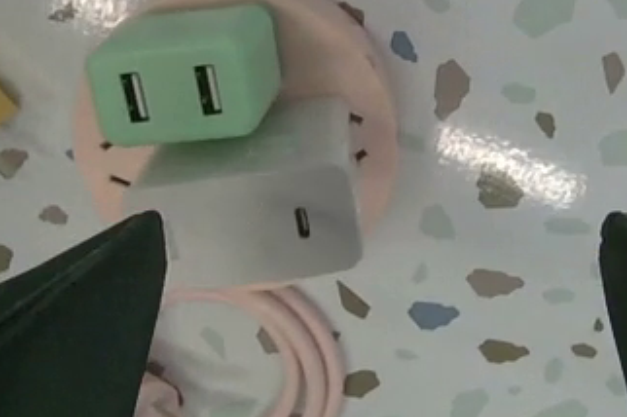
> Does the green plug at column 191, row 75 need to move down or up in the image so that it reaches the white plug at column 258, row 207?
down
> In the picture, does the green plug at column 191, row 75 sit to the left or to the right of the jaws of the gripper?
left
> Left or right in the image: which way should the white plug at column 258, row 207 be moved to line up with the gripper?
right
